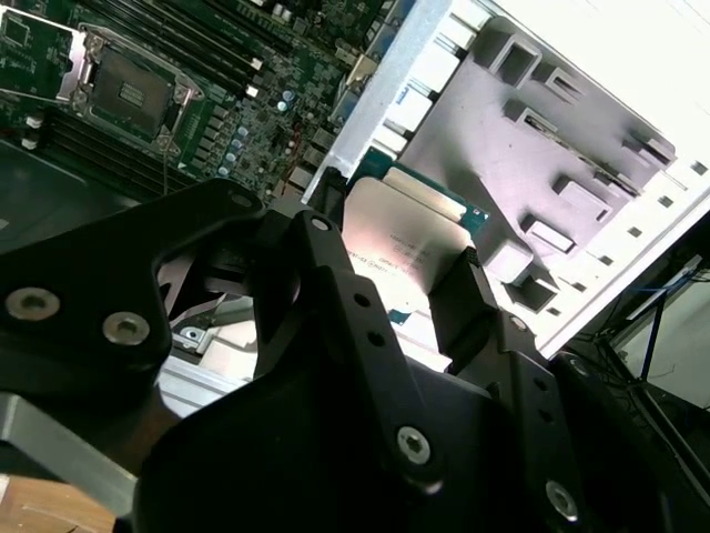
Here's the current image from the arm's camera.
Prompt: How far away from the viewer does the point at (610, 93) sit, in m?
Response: about 0.380 m

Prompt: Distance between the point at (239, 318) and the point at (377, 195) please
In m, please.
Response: about 0.184 m

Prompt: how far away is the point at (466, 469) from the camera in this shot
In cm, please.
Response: about 7.2 cm

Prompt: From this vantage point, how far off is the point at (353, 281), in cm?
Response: about 9.3 cm

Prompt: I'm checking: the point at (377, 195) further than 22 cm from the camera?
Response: no

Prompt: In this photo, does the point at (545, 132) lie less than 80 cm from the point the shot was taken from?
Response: yes

